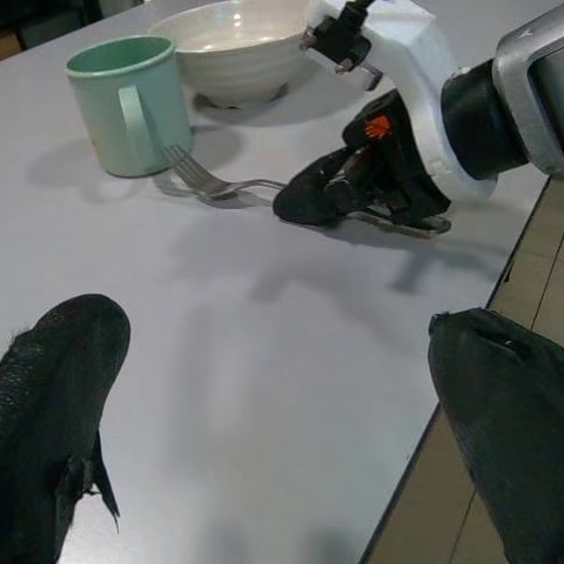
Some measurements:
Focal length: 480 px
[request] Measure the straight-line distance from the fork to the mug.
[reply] 0.074 metres
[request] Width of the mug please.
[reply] 0.073 metres
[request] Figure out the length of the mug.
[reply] 0.110 metres
